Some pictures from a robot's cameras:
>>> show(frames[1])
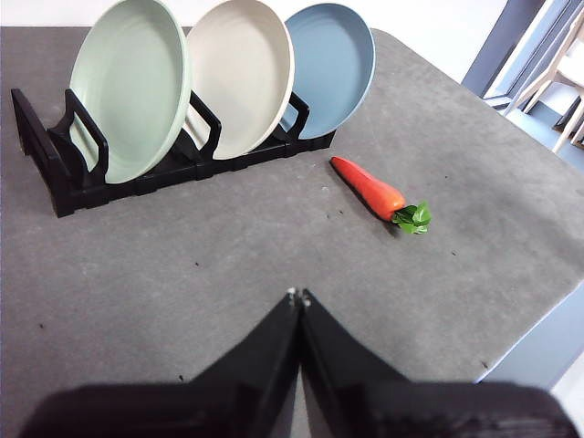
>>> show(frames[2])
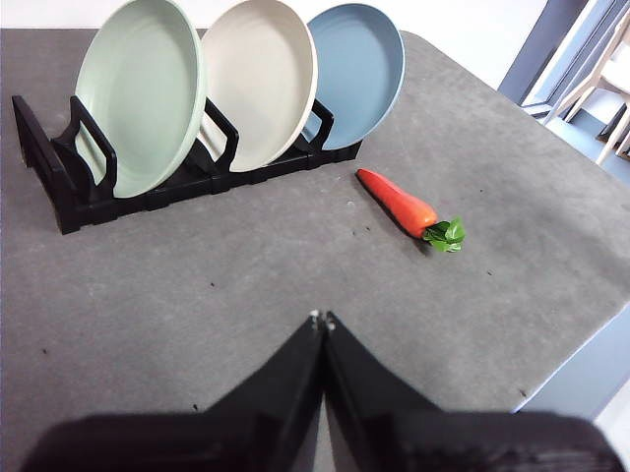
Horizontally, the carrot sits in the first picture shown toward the right.
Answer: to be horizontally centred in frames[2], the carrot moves left.
